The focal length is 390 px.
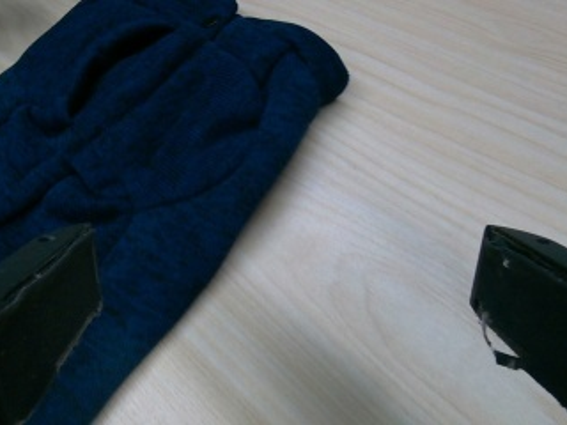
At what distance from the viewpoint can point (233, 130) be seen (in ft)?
0.583

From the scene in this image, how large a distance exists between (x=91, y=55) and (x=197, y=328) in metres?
0.156

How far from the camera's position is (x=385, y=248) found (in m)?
0.172

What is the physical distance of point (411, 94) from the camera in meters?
0.212

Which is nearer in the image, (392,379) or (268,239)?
(392,379)

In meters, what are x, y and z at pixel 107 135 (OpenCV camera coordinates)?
(-0.083, -0.036, 0.175)

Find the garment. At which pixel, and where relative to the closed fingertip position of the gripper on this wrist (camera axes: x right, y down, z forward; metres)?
(107,151), offset (-0.082, -0.035, 0.062)

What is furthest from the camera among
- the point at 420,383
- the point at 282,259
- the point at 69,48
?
the point at 69,48

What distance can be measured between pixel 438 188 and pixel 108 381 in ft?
0.542

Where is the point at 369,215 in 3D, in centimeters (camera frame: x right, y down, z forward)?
(3.9, 0.1, 18.0)

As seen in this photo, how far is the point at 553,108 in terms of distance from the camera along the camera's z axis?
20.1cm

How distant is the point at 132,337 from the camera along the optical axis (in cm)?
15.2

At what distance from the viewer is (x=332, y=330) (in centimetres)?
15.8

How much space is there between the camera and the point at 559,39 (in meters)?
0.223

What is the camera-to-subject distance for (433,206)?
180 millimetres

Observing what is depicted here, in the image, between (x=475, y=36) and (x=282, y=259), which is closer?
(x=282, y=259)

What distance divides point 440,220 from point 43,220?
0.185 metres

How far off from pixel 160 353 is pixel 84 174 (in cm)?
9.0
